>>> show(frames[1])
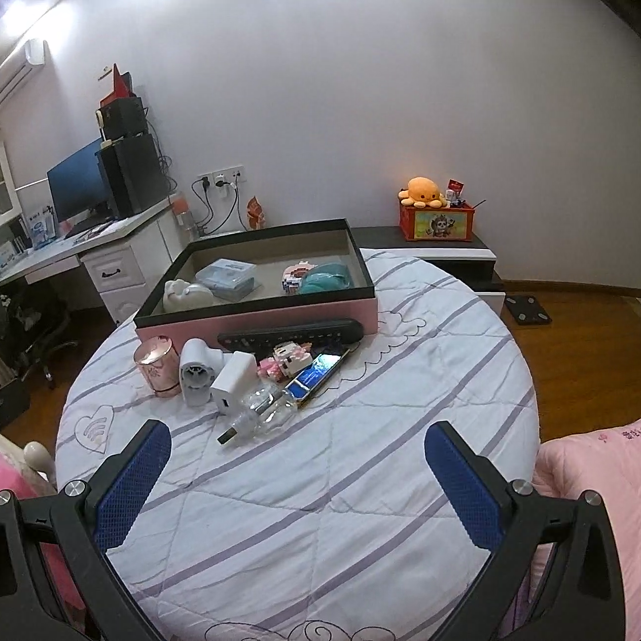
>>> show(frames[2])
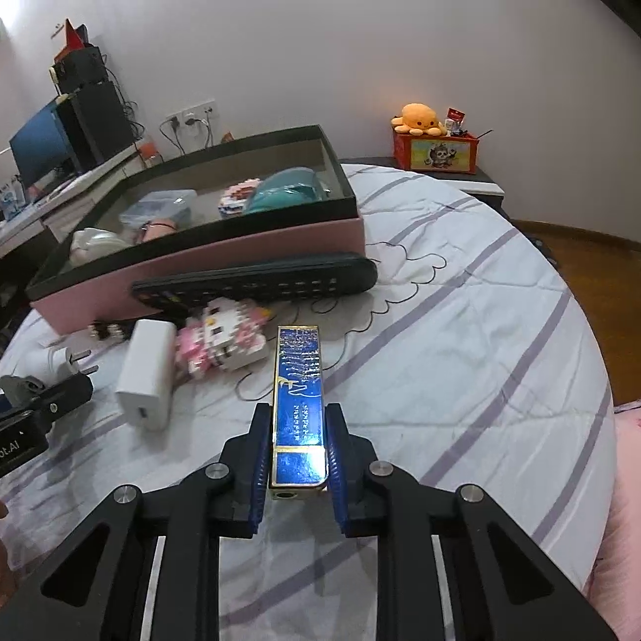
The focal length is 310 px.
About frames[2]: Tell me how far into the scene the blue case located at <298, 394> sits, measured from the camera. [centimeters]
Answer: ~11.3 cm.
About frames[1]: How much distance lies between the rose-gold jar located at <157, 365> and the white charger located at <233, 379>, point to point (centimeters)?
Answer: ~8.3 cm.
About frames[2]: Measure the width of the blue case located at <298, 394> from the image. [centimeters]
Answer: ~1.9 cm.
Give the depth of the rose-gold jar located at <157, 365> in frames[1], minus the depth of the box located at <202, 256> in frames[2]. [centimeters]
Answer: 10.2 cm.
